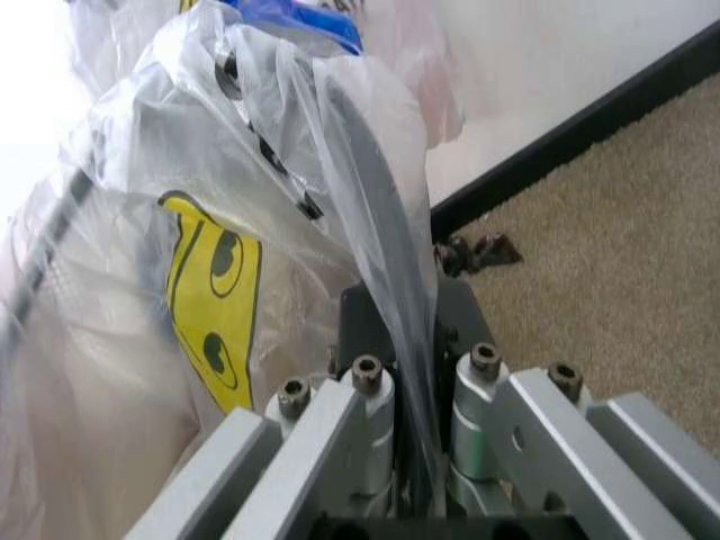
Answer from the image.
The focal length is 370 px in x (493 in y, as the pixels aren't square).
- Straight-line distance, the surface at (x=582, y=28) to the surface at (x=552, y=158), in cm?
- The surface at (x=582, y=28) and the surface at (x=552, y=158) are 12.3 cm apart.
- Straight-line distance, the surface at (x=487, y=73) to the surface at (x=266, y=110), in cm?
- The surface at (x=487, y=73) and the surface at (x=266, y=110) are 38.0 cm apart.
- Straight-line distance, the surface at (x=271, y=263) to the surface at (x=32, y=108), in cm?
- The surface at (x=271, y=263) and the surface at (x=32, y=108) are 46.3 cm apart.
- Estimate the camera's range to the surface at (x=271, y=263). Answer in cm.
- From the lens, the surface at (x=271, y=263) is about 13.8 cm away.
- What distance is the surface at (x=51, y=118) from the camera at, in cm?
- The surface at (x=51, y=118) sits 42.5 cm from the camera.
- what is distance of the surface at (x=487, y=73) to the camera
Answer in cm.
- The distance between the lens and the surface at (x=487, y=73) is 42.3 cm.
